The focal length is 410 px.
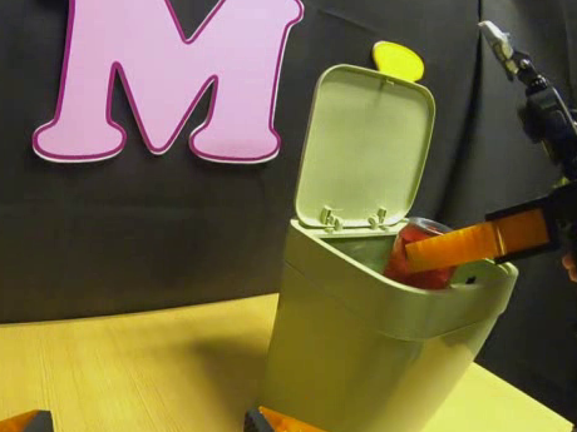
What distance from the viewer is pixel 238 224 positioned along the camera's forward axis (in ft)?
2.04

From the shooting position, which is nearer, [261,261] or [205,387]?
[205,387]

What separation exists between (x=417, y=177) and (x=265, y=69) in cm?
26.8

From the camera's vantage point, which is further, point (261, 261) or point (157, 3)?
point (261, 261)

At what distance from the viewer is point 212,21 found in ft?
1.55

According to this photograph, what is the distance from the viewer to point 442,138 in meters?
0.89

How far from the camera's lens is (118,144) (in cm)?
45.8

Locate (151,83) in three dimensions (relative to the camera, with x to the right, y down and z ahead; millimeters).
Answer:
(-158, -191, 453)

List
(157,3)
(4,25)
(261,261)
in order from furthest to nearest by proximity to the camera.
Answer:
(261,261) > (157,3) > (4,25)

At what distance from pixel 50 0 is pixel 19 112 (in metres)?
0.16

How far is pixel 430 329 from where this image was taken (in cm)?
30.4

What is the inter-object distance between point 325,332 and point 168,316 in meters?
0.37

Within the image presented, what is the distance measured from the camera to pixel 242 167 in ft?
1.93

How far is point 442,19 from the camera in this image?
0.78 m

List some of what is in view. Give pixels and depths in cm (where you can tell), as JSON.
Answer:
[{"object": "pale green bin", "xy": [364, 356], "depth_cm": 32.2}, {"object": "red pop can", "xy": [408, 253]}, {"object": "wooden table", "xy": [93, 378], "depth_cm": 44.4}]

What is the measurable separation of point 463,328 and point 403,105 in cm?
30.4

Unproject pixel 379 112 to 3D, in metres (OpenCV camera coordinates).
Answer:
(0.117, -0.138, 0.465)

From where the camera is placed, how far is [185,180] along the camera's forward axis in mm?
544
